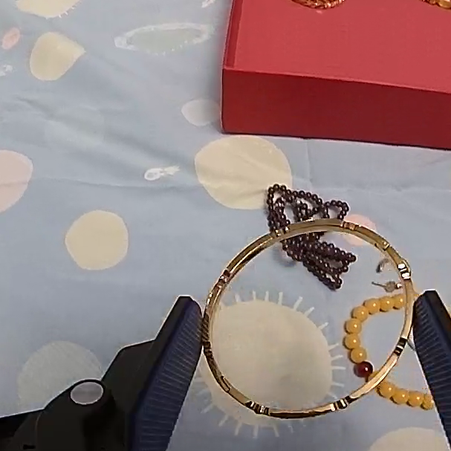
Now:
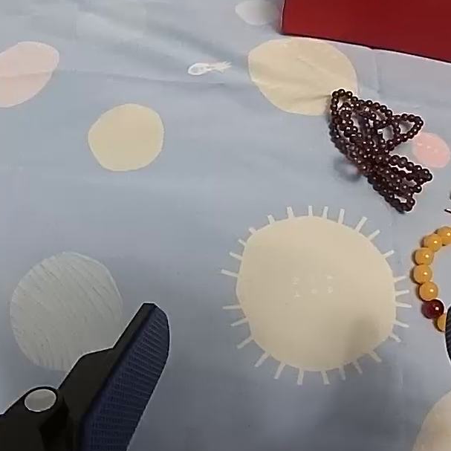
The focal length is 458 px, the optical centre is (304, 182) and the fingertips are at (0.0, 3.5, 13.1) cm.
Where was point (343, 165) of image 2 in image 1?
[281, 253]
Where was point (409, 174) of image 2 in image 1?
[337, 257]
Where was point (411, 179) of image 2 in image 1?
[339, 261]
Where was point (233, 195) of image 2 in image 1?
[191, 286]
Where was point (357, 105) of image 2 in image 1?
[290, 197]
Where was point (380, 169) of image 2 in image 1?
[311, 255]
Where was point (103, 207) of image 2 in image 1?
[84, 302]
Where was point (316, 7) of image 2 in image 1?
[251, 109]
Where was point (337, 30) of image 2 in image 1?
[272, 126]
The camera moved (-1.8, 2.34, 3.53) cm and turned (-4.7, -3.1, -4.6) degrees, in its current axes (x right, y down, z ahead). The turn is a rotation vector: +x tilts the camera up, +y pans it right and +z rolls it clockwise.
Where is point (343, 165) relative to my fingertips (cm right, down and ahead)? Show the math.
Same point in image 1: (281, 253)
Lens distortion: small
Corrected for the turn = (281, 253) rotated by (4.7, 3.1, 4.6) degrees = (302, 214)
Shift in y = 214 - 165 = 49 px
Pixels from centre = 214 - 182 = 32 px
Depth = (focal length · move down - pixels from centre · move ahead) / shift = (458 · 2.34 - 32 · 3.53) / 49 = (1071.72 - 112.96) / 49 = 958.76 / 49 = 19.6 cm
Right of the camera = (x - centre x) · depth / focal length = (343 - 304) · 19.6 / 458 = 1.7 cm
Down from the camera = (y - centre y) · depth / focal length = (165 - 182) · 19.6 / 458 = -0.7 cm
From the fingertips = (right, down, depth) - fingertips = (1.7, -0.7, 19.6) - (0.0, 3.5, 13.1) = (1.7, -4.2, 6.5) cm
Would the fingertips close on that exact spot? no
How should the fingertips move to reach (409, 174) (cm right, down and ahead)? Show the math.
Same point in image 1: (337, 257)
Lens distortion: small
Corrected for the turn = (337, 257) rotated by (4.7, 3.1, 4.6) degrees = (357, 223)
Shift in x = 357 - 409 = -52 px
Pixels from centre = 357 - 304 = 53 px
Depth = (focal length · move right - pixels from centre · move ahead) / shift = (458 · (-1.8) - 53 · 3.53) / (-52) = (-824.4 - 187.09) / (-52) = -1011.49 / (-52) = 19.5 cm
Right of the camera ≈ 4.6 cm
Down from the camera ≈ -0.3 cm
From the fingertips = (right, down, depth) - fingertips = (4.6, -0.3, 19.5) - (0.0, 3.5, 13.1) = (4.6, -3.8, 6.4) cm
Would the fingertips close on that exact spot? no
